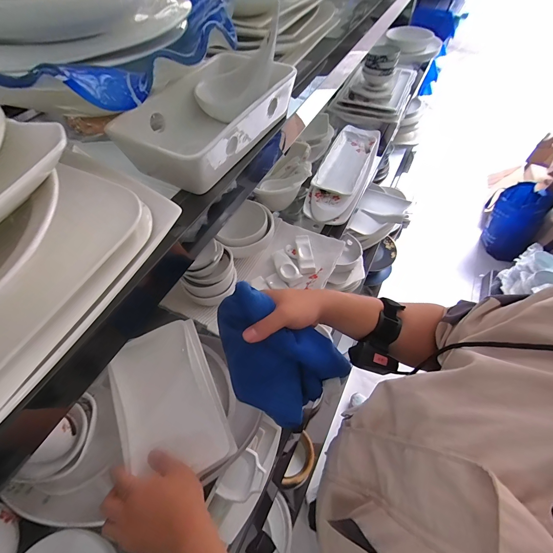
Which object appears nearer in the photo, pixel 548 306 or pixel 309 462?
pixel 548 306

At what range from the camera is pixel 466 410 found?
23.3cm

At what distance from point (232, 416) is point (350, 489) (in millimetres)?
210

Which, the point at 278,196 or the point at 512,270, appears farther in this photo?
the point at 512,270

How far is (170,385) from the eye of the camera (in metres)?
0.497

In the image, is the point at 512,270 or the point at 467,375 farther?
the point at 512,270

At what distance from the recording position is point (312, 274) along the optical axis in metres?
0.643

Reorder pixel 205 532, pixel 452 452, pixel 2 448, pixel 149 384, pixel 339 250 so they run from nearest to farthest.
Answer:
pixel 452 452 → pixel 205 532 → pixel 2 448 → pixel 149 384 → pixel 339 250

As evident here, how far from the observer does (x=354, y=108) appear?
3.452 ft

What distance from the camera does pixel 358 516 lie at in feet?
0.987

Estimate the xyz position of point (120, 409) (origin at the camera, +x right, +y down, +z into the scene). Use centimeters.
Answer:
(-25.3, 21.5, 47.4)

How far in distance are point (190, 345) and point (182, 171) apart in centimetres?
31.2

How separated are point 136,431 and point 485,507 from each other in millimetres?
452

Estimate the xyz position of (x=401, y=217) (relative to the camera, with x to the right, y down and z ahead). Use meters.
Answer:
(0.445, -0.212, 1.043)

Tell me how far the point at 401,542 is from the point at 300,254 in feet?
1.627

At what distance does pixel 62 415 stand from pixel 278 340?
0.343 meters

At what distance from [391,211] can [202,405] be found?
3.195 feet

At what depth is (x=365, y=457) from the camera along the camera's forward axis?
0.324 metres

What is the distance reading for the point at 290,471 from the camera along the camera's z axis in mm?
1161

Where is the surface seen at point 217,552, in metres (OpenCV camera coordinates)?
(-0.067, 0.313, 0.332)

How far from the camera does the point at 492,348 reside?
26.5cm

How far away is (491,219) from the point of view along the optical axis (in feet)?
5.855

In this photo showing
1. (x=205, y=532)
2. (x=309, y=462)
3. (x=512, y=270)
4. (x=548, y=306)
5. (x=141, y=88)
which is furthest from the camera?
(x=512, y=270)
